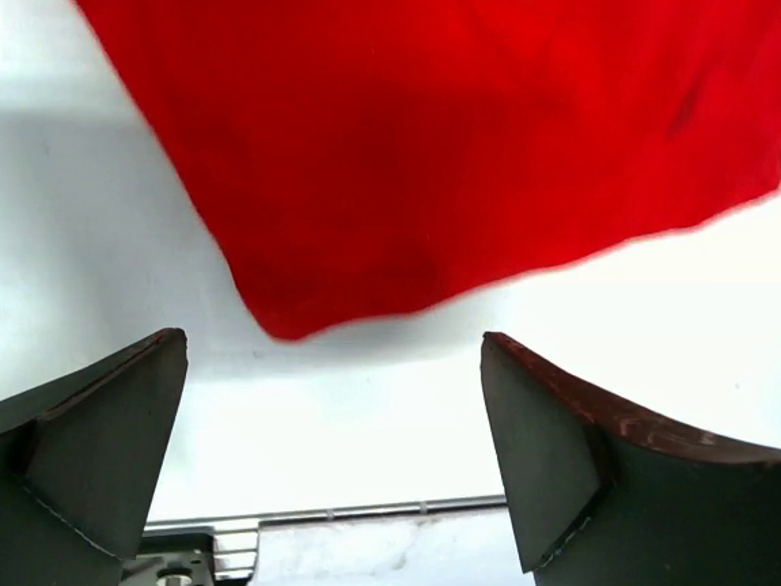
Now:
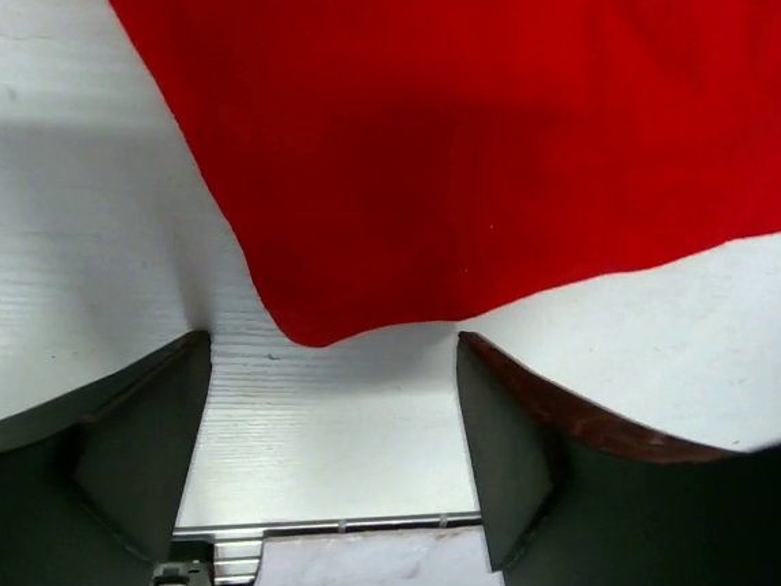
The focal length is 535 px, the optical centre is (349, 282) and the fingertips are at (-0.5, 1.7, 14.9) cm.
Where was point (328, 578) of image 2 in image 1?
[321, 569]
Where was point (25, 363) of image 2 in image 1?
[45, 366]
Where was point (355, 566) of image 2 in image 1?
[345, 556]
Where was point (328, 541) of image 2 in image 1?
[318, 530]
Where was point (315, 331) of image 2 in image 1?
[291, 327]
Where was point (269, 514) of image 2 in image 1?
[260, 505]
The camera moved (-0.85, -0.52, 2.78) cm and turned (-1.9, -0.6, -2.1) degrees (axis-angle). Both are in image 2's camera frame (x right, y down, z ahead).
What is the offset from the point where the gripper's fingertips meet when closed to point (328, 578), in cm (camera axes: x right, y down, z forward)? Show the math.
Match in image 1: (321, 569)
Lens distortion: small
Corrected for the turn = (321, 569) rotated by (1.9, 0.6, 2.1) degrees = (317, 545)
Shift in y = 545 - 578 = -33 px
Pixels from centre = 545 - 282 = 263 px
Depth = (focal length * move down - pixels from centre * move ahead) / shift = (535 * (-0.52) - 263 * 2.78) / (-33) = (-278.2 - 731.14) / (-33) = -1009.34 / (-33) = 30.6 cm
Right of the camera: about -1.3 cm
Down from the camera: about 17.1 cm
From the fingertips = (right, down, depth) - fingertips = (-1.3, 17.1, 30.6) - (-0.5, 1.7, 14.9) = (-0.8, 15.4, 15.7) cm
Between the fingers? no
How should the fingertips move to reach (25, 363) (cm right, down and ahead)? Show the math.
Match in image 1: (45, 366)
Lens distortion: small
Corrected for the turn = (45, 366) rotated by (1.9, 0.6, 2.1) degrees = (51, 337)
Shift in x = 51 - 25 = 26 px
Pixels from centre = 51 - 349 = -298 px
Depth = (focal length * move right - pixels from centre * move ahead) / shift = (535 * (-0.85) - (-298) * 2.78) / 26 = (-454.75 - (-828.44)) / 26 = 373.69 / 26 = 14.4 cm
Right of the camera = (x - centre x) * depth / focal length = (25 - 349) * 14.4 / 535 = -8.7 cm
Down from the camera = (y - centre y) * depth / focal length = (363 - 282) * 14.4 / 535 = 2.2 cm
From the fingertips = (right, down, depth) - fingertips = (-8.7, 2.2, 14.4) - (-0.5, 1.7, 14.9) = (-8.2, 0.5, -0.5) cm
Between the fingers? no
